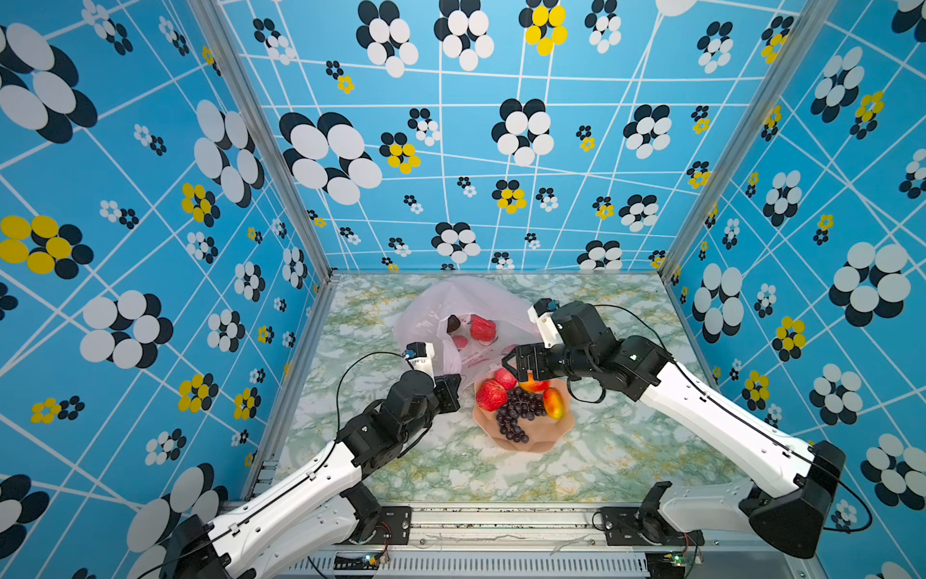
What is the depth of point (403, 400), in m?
0.543
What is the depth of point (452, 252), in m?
1.218
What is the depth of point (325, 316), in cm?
112.8
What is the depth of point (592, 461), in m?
0.839
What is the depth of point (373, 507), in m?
0.665
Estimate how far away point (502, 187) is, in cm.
102.8
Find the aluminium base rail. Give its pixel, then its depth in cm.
(500, 542), 73.9 cm
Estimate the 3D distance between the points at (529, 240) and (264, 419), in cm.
92.7
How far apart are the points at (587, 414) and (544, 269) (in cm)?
54.9
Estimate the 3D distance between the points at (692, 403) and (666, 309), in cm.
75.4
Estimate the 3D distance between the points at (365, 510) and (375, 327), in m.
0.555
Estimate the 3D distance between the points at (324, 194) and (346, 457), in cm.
79.3
